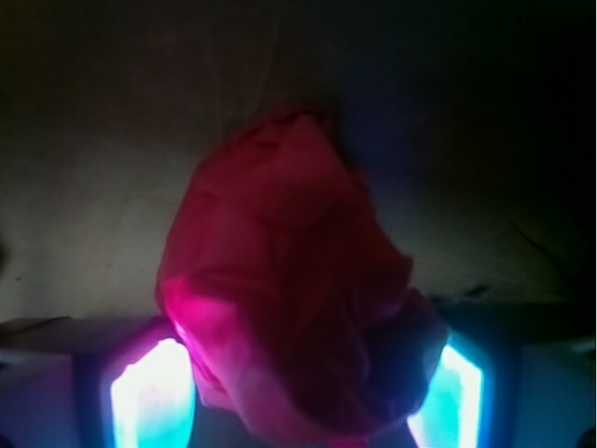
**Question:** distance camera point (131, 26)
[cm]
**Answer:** The depth is 6.3 cm.

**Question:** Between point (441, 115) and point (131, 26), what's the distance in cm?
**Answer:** Somewhere around 7.3 cm.

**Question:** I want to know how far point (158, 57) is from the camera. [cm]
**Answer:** About 6.6 cm from the camera.

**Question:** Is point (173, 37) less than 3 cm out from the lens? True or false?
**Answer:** False.

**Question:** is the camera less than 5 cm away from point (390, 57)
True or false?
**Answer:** False.

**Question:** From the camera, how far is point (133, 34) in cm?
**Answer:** That's 6.4 cm.

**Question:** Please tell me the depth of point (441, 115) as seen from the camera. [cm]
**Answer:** Approximately 7.0 cm.

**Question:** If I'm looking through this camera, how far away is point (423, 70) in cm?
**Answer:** Close to 6.7 cm.

